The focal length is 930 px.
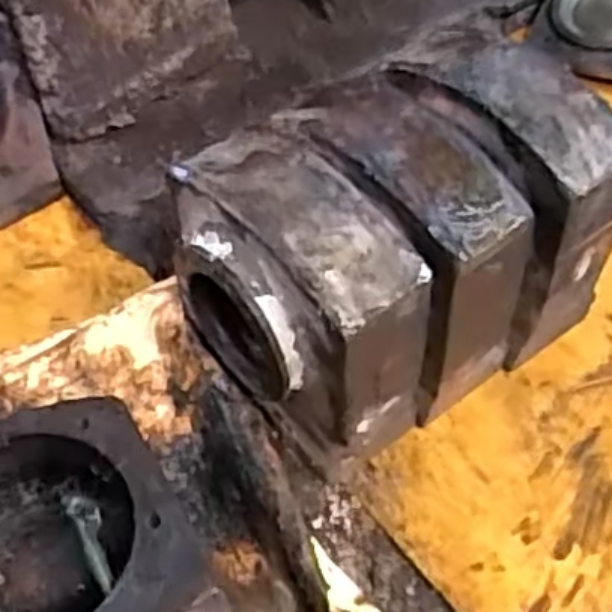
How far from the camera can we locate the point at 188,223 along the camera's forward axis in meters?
0.523

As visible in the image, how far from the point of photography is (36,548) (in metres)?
0.548

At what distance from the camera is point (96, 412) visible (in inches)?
20.53

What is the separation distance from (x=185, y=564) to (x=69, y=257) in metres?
0.296

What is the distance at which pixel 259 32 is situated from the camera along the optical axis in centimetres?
83.9

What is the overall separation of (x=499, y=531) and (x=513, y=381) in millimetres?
109

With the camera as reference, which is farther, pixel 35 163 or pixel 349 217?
pixel 35 163

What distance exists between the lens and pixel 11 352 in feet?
2.036

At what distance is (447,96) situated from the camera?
54.0 cm

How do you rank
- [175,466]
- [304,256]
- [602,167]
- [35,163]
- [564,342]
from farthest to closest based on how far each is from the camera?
1. [35,163]
2. [564,342]
3. [175,466]
4. [602,167]
5. [304,256]

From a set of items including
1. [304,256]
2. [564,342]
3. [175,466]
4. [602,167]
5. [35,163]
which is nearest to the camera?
[304,256]

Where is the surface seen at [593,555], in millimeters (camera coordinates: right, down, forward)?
(168, 147, 556)

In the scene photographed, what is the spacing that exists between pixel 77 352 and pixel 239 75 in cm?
31.0

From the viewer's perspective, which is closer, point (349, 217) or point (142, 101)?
point (349, 217)

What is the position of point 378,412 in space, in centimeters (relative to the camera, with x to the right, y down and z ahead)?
(4.1, 6.1, 53.4)

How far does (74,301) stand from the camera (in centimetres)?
66.7

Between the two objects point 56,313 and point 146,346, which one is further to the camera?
point 56,313

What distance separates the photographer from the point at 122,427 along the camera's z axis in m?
0.521

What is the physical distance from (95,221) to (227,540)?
28.1 centimetres

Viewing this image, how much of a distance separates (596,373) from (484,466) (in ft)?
0.353

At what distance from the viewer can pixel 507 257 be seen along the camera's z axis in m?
0.511

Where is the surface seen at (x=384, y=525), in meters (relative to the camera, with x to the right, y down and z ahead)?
(0.047, 0.132, 0.563)

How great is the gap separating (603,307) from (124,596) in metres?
0.388
